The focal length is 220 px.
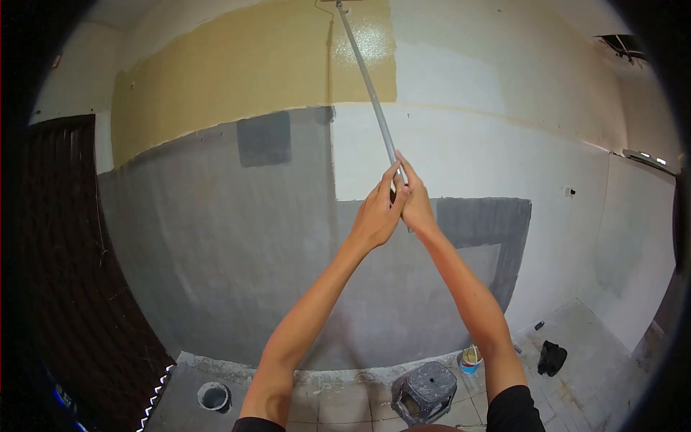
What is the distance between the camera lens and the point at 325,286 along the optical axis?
0.357 meters

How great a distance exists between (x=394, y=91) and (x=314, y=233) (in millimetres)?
830

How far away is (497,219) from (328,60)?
133.0cm

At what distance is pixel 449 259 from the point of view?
0.350 m

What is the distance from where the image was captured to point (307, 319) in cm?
32.7

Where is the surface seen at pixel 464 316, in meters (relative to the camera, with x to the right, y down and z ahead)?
(0.205, 0.169, 0.338)

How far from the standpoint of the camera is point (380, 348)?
4.881 ft

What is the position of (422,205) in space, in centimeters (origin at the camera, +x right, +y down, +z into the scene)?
(12.7, -3.2, 38.5)

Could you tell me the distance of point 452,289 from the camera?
14.06 inches

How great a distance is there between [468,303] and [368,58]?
1.087m

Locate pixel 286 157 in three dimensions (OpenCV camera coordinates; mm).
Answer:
(-322, -321, 1025)

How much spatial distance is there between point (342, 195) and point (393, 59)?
2.530ft

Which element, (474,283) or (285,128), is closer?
(474,283)

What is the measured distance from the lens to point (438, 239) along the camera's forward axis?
356 millimetres

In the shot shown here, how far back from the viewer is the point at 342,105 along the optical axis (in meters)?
0.954

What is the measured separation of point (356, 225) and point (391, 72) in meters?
0.903

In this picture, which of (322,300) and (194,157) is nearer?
(322,300)

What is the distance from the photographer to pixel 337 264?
0.375 metres

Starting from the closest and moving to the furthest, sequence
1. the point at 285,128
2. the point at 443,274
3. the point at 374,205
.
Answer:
the point at 443,274 < the point at 374,205 < the point at 285,128

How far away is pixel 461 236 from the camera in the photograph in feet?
3.950

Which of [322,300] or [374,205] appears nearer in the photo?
[322,300]

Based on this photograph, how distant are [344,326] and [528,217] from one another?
1.502 meters

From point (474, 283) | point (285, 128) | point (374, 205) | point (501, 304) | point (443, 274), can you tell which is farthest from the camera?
point (501, 304)
